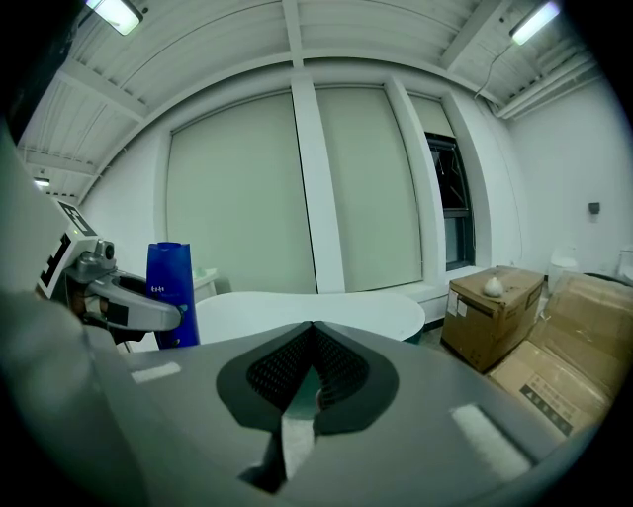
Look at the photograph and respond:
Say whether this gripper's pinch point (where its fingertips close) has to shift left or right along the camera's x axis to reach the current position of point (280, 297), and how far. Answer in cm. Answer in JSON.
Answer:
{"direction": "left", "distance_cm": 23.5}

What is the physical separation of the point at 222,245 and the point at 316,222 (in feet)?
2.877

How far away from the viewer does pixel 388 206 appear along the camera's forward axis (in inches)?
46.23

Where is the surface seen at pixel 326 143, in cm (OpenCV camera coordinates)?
(10.8, -94.1, 114.4)

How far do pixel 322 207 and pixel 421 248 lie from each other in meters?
0.953

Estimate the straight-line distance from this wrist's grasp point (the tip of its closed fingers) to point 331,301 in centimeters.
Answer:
96.6

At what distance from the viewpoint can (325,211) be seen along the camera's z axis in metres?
1.047

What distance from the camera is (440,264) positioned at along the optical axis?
1.018 m

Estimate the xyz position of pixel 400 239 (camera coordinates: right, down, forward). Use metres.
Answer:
(0.739, -0.103, 1.193)

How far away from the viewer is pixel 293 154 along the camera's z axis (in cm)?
114.8

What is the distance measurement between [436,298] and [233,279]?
5.871 ft

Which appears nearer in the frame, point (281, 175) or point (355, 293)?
point (355, 293)

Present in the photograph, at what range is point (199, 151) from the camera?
1146 mm

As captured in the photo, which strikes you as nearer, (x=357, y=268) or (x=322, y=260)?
(x=322, y=260)

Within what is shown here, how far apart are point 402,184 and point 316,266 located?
3.377 feet

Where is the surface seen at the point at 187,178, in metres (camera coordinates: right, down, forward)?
(-1.295, -0.738, 1.174)

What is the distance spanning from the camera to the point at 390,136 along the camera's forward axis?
1113 mm

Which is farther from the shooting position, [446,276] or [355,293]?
[446,276]

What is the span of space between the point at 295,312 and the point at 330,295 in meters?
0.279

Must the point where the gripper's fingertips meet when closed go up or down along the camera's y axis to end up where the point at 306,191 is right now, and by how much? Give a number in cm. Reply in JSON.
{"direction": "up", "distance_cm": 48.3}

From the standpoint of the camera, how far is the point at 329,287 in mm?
1085

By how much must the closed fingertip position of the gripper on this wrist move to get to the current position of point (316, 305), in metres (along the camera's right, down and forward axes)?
(0.025, 0.329, 0.913)

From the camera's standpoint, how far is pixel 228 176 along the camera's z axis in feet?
3.841

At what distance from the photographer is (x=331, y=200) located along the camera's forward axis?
1.039 meters

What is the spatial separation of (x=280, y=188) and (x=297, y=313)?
3.228 ft
